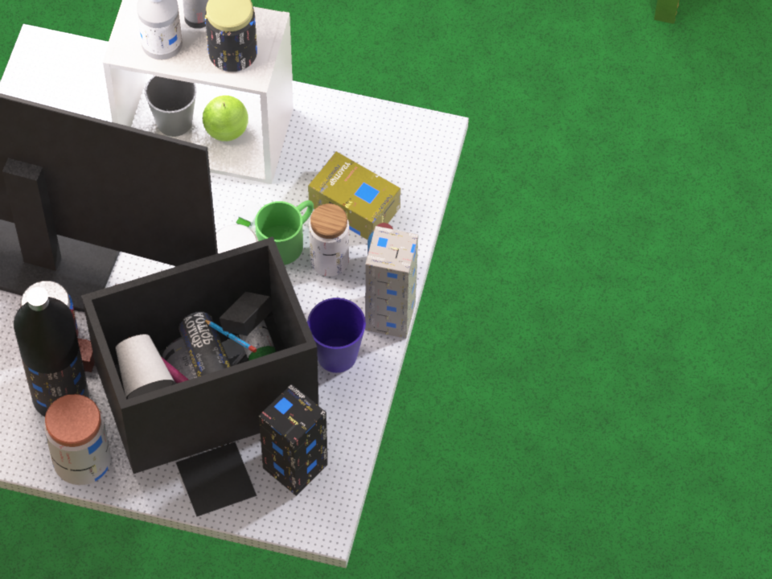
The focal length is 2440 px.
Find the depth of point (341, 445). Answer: I'd say 3.74 m.
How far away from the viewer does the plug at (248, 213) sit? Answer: I'd say 3.94 m.
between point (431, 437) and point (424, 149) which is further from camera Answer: That would be point (431, 437).
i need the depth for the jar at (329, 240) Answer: Around 3.79 m.
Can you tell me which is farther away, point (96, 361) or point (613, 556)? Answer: My answer is point (613, 556).
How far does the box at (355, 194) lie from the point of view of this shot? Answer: I'd estimate 3.89 m.
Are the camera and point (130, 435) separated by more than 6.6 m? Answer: No
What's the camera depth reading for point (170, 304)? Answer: 3.71 m or so.
